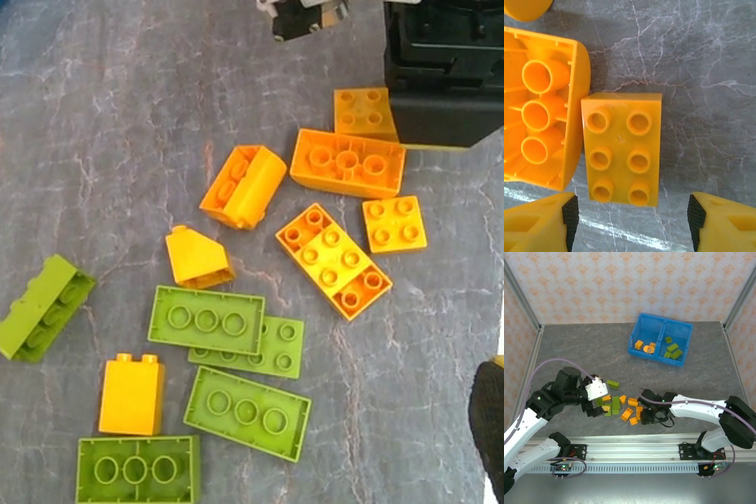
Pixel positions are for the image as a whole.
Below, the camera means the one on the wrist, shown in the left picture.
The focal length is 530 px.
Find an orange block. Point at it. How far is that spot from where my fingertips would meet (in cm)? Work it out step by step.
Where the fingertips would meet: pixel (216, 378), depth ≈ 9.4 cm
Orange block: pixel (132, 393), depth ≈ 29.7 cm
Forward = object depth − fingertip depth = 29.7 − 9.4 = 20.3 cm
Right of the fingertips ≈ -4.5 cm
Down from the fingertips ≈ 8.4 cm
Distance = √(forward² + right² + down²) = √(20.3² + (-4.5)² + 8.4²) = 22.4 cm
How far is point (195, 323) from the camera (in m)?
0.302
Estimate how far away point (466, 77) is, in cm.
23.4
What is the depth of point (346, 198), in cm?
33.0
